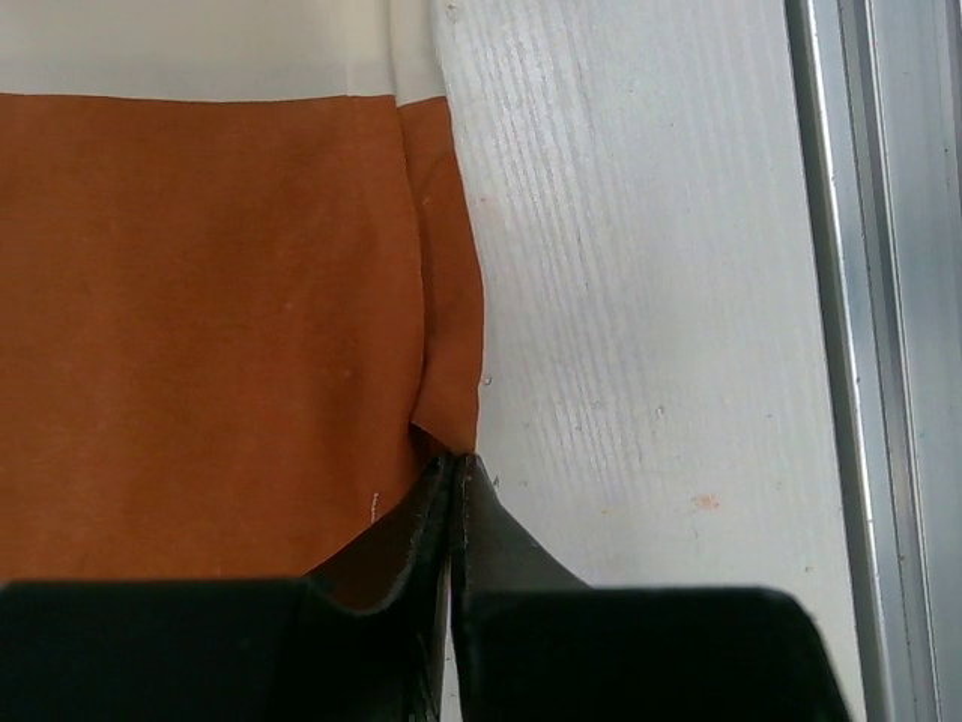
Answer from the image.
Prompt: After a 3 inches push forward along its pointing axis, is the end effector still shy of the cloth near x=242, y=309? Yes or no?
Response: no

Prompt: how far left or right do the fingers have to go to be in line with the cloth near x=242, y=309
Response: left: 5.9 centimetres

